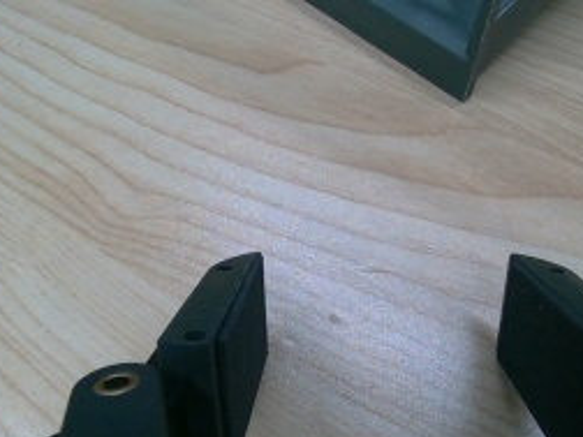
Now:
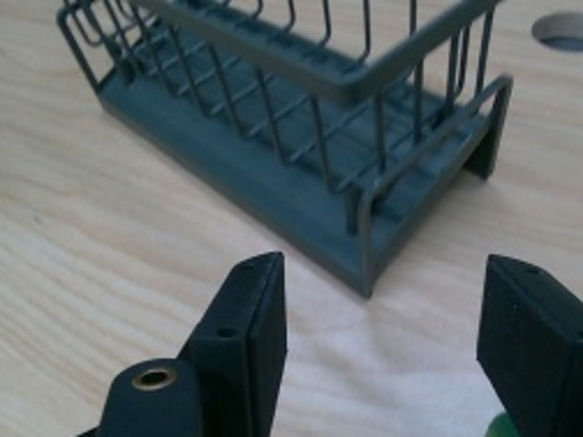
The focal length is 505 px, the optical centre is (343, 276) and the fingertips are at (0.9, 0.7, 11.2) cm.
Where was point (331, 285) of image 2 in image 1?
[411, 82]
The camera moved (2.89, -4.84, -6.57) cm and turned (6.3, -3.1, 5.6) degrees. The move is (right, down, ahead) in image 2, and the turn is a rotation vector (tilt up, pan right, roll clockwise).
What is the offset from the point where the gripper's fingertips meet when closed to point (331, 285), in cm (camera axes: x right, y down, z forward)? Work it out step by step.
Same point in image 1: (411, 82)
Lens distortion: small
Without the rotation = (411, 82) rotated by (-6.3, 3.1, -5.6) degrees = (420, 135)
Disparity in y = 135 − 285 = -150 px
Pixels from centre = 135 − 276 = -141 px
Depth = (focal length × move down − pixels from centre × move ahead) / disparity = (505 × (-4.84) − (-141) × (-6.57)) / (-150) = (-2444.2 − 926.37) / (-150) = -3370.57 / (-150) = 22.5 cm
Right of the camera = (x − centre x) × depth / focal length = (331 − 343) × 22.5 / 505 = -0.5 cm
Down from the camera = (y − centre y) × depth / focal length = (285 − 276) × 22.5 / 505 = 0.4 cm
From the fingertips = (right, down, depth) − fingertips = (-0.5, 0.4, 22.5) − (0.9, 0.7, 11.2) = (-1.4, -0.3, 11.3) cm
Between the fingers? no
